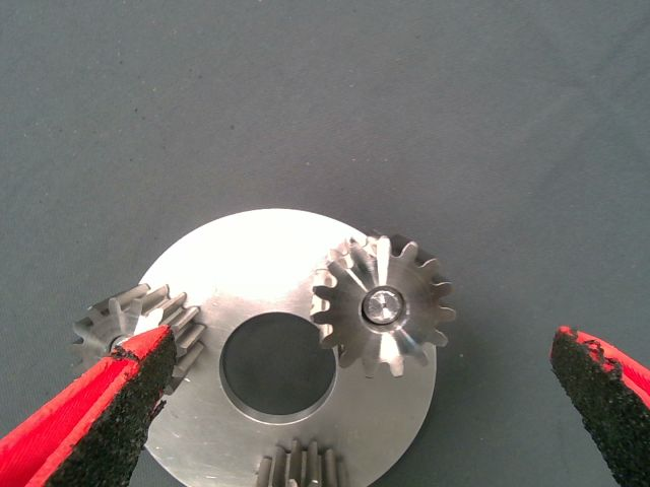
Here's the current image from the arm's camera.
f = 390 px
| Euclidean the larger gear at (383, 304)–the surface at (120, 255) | 0.115 metres. |
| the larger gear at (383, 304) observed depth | 0.134 metres. |
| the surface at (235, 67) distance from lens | 0.162 metres. |
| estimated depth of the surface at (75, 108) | 0.162 metres. |
